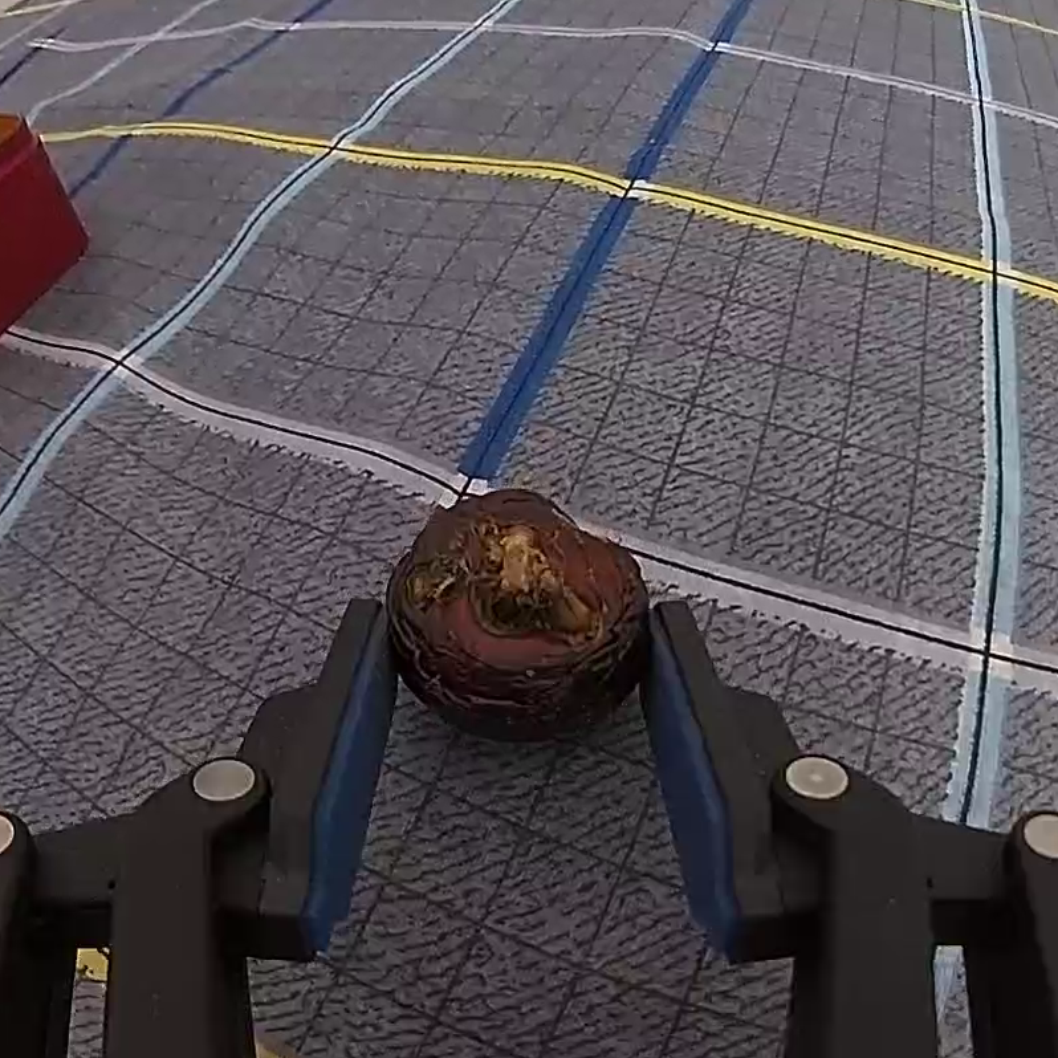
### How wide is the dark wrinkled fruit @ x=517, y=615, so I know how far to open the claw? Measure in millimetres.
37

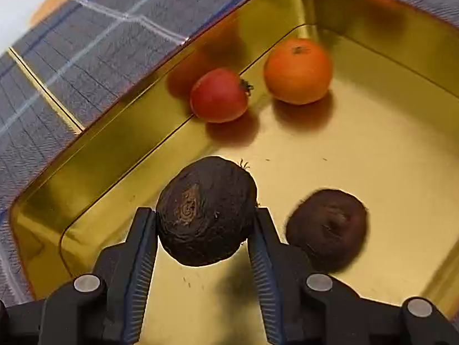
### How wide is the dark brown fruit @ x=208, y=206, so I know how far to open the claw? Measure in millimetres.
38

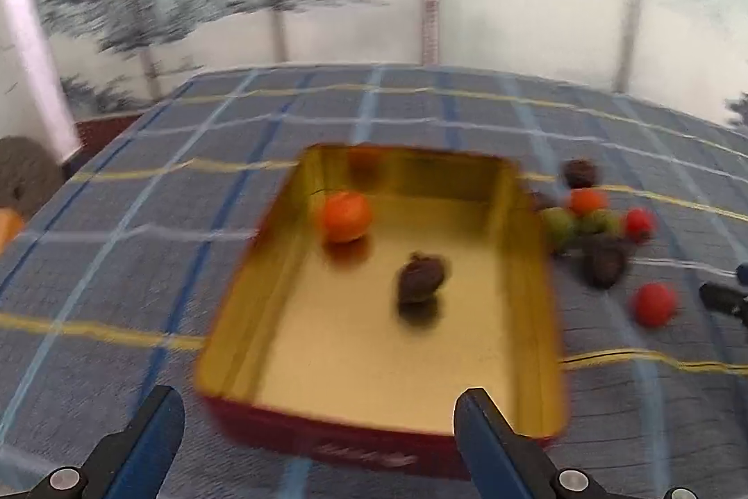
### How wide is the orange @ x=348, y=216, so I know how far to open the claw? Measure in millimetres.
38

